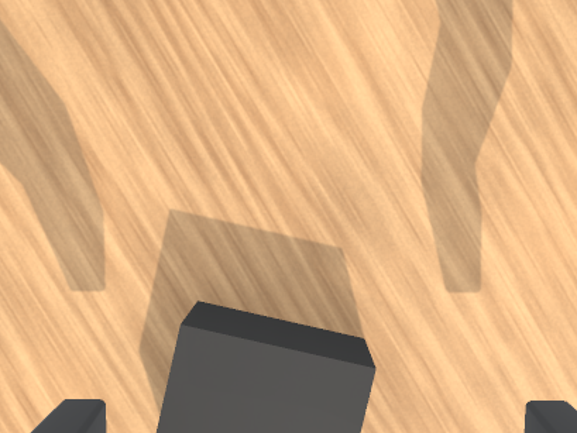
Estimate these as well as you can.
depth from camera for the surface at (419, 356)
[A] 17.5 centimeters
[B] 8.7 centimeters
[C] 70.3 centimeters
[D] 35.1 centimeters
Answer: A
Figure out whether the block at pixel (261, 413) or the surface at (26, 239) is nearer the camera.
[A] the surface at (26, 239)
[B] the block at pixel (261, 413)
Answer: B
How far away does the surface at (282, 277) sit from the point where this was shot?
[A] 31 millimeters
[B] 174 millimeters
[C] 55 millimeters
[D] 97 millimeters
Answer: B
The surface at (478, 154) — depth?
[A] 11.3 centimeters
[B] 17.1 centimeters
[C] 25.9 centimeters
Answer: B
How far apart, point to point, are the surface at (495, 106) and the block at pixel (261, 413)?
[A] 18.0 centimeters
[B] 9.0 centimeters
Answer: B
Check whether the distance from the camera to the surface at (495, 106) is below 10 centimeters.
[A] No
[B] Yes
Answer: A
